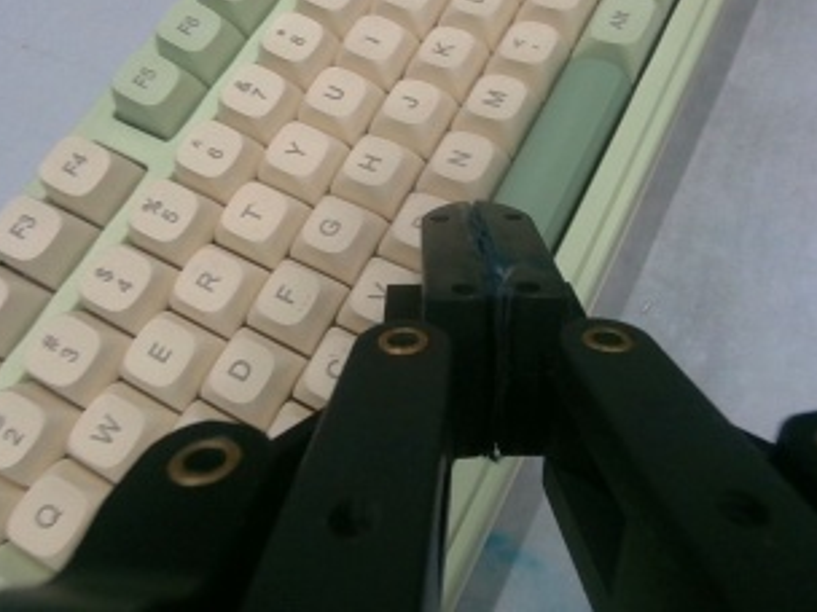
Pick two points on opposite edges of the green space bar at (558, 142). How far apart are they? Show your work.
Physical size ≈ 1.7 cm
Edges: (532, 128), (597, 162)
Size in the image = sqrt((597 - 532)^2 + (162 - 128)^2) = 73 px
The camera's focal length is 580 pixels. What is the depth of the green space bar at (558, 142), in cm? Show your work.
Distance from the camera = focal length * physical size / size in the image = 580 * 1.7 / 73 = 13.5 cm
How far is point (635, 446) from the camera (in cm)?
6.0
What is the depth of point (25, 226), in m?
0.14
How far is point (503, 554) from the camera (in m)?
0.13
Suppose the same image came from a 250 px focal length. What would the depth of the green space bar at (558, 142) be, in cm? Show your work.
Distance from the camera = focal length * physical size / size in the image = 250 * 1.7 / 73 = 5.8 cm
